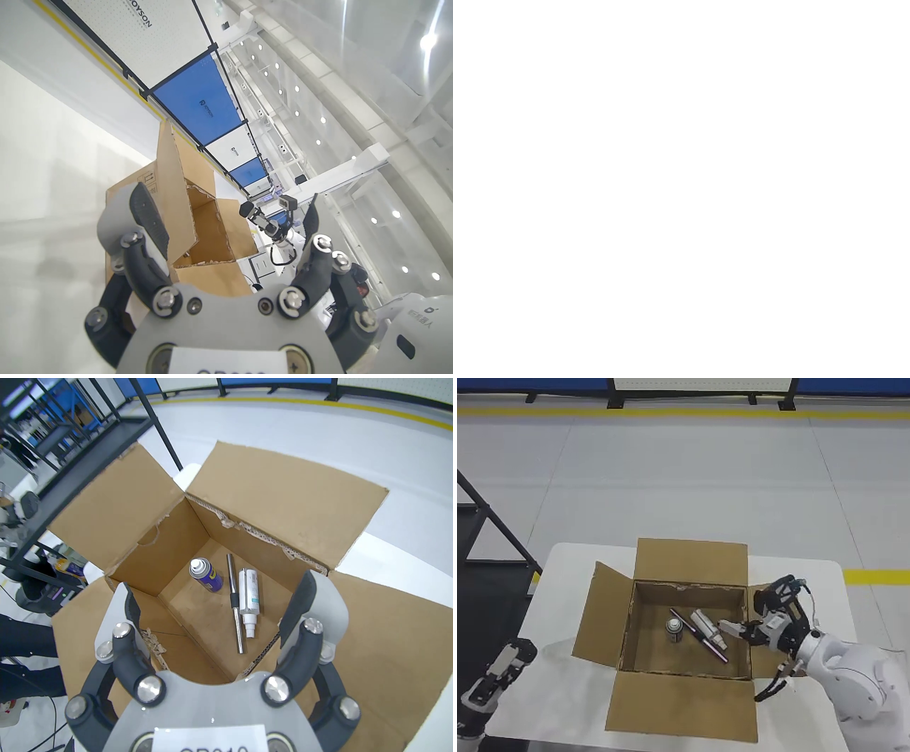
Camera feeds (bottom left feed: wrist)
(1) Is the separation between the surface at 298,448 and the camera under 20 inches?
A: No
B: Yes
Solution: A
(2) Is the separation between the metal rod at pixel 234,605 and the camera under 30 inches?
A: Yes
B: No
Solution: A
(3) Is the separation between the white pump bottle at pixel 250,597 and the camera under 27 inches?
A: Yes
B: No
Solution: A
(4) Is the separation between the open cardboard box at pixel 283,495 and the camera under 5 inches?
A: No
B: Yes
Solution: A
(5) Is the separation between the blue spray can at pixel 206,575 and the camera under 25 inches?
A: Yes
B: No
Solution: A
